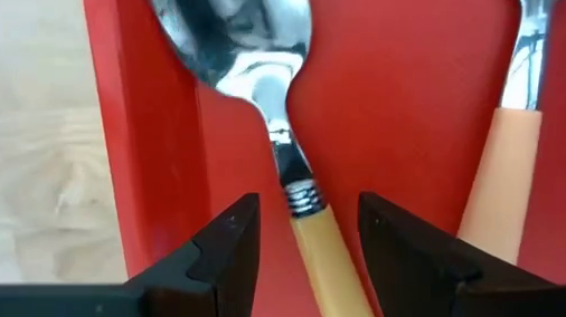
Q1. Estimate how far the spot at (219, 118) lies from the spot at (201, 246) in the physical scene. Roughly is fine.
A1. 7 centimeters

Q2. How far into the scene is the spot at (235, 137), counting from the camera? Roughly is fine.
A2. 13 centimeters

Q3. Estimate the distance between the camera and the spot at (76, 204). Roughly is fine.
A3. 14 centimeters

